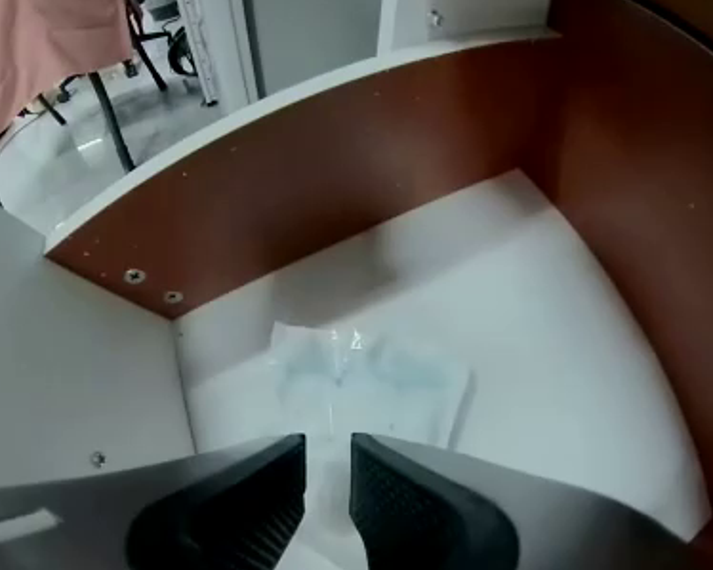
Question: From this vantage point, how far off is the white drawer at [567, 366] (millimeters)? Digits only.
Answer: 132

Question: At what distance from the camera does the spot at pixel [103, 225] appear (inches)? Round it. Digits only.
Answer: 4

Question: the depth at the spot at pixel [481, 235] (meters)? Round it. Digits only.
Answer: 0.17

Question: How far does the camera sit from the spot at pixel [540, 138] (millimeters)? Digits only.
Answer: 168

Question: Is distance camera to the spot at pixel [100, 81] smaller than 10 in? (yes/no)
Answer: No.

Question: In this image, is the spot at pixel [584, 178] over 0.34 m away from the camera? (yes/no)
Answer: No.

